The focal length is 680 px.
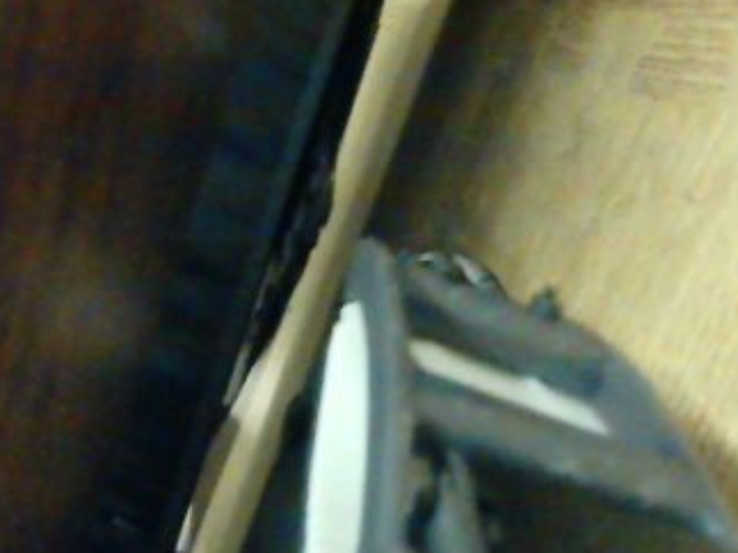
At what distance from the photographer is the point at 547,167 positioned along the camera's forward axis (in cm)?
18.1

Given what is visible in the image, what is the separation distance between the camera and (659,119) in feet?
0.462

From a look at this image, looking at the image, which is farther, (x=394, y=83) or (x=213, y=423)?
(x=213, y=423)

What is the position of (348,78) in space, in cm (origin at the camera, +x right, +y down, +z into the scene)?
(-2.0, -16.0, 53.6)

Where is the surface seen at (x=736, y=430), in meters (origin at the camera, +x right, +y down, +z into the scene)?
(0.052, 0.021, 0.107)

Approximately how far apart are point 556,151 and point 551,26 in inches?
2.07

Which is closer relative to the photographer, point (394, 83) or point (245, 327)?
point (394, 83)

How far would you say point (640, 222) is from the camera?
139 mm

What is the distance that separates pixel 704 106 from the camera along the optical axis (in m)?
0.129

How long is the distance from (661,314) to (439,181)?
0.145 meters

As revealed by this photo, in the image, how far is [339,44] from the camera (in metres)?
0.528

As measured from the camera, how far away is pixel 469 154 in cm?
24.0

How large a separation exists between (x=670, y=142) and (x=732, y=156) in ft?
0.055

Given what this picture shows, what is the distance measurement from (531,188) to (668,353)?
0.074 metres

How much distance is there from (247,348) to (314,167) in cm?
15.6

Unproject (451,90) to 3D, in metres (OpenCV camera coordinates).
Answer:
(0.034, -0.079, 0.285)

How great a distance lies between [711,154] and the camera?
0.125 m

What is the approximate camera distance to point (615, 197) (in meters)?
0.148

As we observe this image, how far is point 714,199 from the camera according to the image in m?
0.121

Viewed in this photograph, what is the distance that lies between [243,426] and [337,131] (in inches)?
9.13
